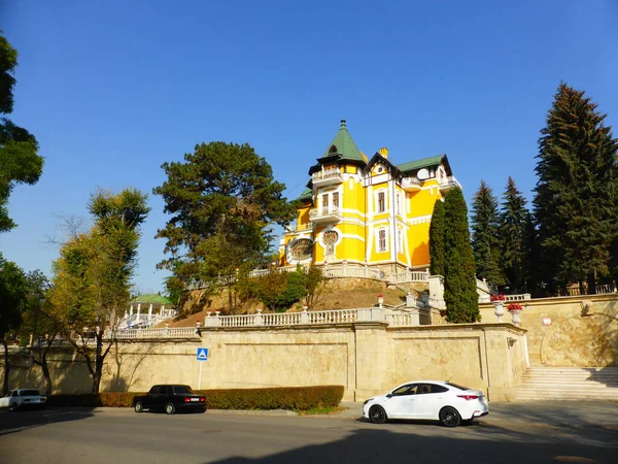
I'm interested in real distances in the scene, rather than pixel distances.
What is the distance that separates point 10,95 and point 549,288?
1577 inches

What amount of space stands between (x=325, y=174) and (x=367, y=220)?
648 cm

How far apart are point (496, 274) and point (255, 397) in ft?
105

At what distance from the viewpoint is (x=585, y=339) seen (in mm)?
24875

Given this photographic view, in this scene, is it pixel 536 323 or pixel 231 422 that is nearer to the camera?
pixel 231 422

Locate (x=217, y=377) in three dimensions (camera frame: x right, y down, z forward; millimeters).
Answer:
(-5123, 8191, 25938)

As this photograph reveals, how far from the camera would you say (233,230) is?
150 ft

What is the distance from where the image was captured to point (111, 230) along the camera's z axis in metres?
37.2

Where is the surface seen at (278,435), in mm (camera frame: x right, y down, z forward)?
(-813, 5444, 12352)

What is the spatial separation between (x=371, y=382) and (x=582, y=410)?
8451 millimetres

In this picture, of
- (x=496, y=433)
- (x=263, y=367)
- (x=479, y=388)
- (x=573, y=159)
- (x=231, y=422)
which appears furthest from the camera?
(x=573, y=159)

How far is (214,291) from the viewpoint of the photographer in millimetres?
39781

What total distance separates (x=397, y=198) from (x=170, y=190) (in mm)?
22852

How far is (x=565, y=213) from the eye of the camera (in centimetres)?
3331

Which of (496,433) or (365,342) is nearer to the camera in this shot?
(496,433)

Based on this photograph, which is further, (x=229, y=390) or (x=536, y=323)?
(x=536, y=323)

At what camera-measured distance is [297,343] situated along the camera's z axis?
24.0 meters

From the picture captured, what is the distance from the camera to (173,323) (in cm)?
4247

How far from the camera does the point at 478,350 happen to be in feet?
65.4

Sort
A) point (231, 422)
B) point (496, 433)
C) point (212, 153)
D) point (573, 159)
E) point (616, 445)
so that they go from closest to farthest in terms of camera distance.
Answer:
point (616, 445) < point (496, 433) < point (231, 422) < point (573, 159) < point (212, 153)

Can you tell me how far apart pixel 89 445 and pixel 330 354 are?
13.1 m

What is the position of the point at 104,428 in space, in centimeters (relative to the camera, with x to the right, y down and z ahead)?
(-677, 650, 1529)

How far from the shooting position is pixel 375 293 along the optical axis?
35.9m
